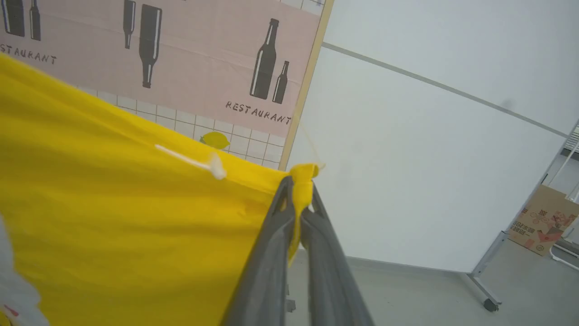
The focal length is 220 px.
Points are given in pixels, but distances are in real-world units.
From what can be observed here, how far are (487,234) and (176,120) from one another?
1.416 meters

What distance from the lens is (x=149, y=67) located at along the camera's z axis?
0.525 meters

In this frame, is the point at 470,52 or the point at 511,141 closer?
the point at 470,52

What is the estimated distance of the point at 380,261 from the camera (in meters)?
1.051

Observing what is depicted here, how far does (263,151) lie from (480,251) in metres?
1.224

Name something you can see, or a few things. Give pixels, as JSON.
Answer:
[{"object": "yellow T-shirt", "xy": [113, 204]}]

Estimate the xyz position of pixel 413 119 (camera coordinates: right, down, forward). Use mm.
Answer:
(450, -157, 800)

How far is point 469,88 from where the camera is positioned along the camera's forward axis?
2.546ft

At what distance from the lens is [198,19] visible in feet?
1.645

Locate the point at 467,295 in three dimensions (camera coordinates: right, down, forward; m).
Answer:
(0.918, 0.686, 1.104)

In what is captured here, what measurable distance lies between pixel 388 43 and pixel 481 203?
829 millimetres

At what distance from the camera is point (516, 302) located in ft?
3.689

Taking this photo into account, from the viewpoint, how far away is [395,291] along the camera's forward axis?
102.8cm

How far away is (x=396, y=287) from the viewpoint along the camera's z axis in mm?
1053

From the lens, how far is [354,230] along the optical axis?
0.962 metres

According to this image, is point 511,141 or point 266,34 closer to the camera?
point 266,34

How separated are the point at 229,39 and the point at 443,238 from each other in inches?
46.91

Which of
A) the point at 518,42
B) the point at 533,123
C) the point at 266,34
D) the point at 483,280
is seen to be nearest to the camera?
the point at 266,34
